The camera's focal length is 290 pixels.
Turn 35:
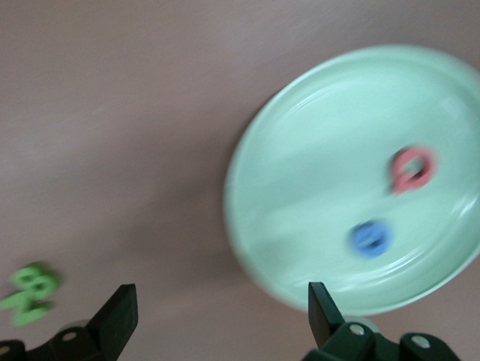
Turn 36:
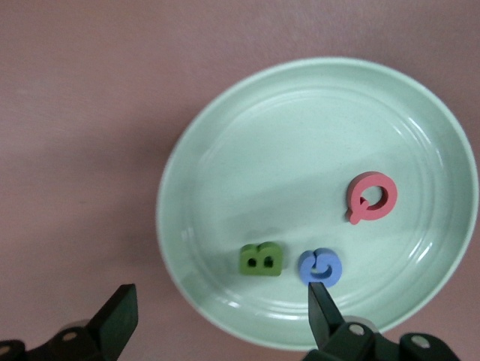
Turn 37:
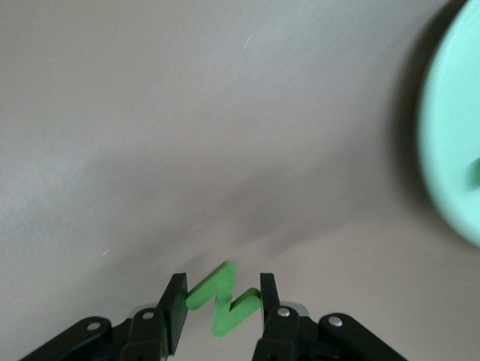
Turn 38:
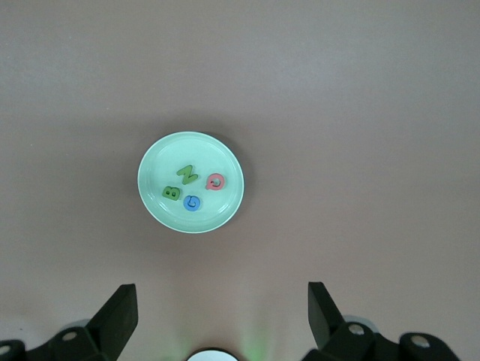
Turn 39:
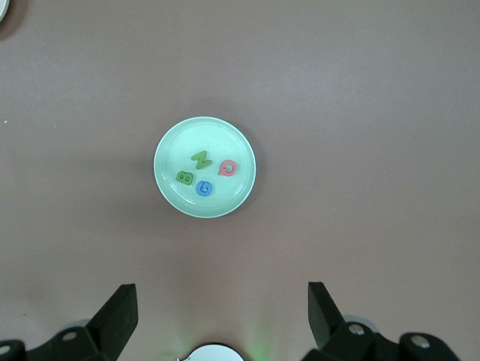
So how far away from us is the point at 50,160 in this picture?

about 597 mm

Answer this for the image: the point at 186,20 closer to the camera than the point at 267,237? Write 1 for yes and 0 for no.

1

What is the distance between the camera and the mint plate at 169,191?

about 584 mm

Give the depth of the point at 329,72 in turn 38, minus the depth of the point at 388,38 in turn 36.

327 mm

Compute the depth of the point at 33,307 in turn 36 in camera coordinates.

about 236 mm

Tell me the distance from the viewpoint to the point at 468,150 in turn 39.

about 557 mm

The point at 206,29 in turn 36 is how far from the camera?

about 172 mm

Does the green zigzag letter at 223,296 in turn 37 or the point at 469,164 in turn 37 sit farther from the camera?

the point at 469,164 in turn 37

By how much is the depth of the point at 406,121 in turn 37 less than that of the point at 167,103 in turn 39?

370 mm

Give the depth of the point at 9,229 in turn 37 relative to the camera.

about 196 mm

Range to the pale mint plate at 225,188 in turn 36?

about 199 mm

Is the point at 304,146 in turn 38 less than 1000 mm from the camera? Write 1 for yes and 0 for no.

1

